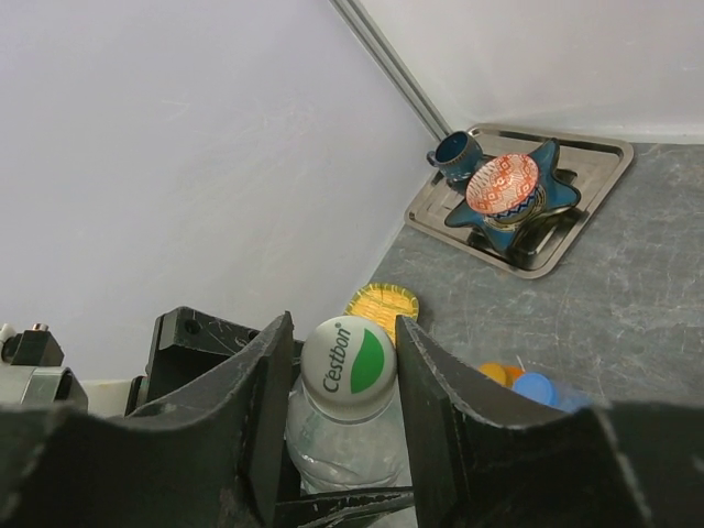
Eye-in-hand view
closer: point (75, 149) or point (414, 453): Point (414, 453)
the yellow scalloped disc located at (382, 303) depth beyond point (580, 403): 41.6 cm
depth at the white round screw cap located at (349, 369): 13.7 cm
